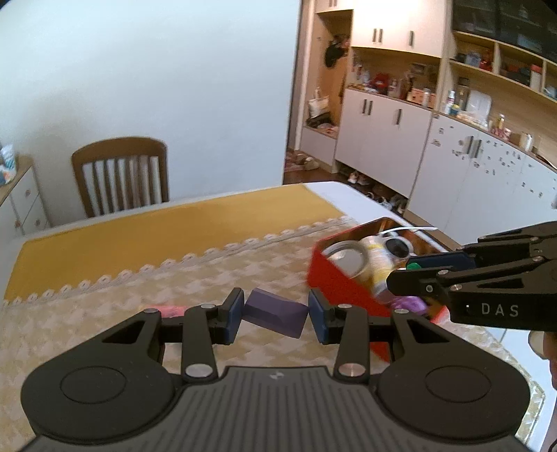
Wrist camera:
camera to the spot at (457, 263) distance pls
16.0 centimetres
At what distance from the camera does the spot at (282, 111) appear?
126.3 centimetres
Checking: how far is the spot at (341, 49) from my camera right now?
241.5 centimetres
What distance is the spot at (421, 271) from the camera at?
15.2 centimetres
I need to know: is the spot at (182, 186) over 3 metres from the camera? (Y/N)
N
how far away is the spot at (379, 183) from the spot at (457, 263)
242.8 centimetres
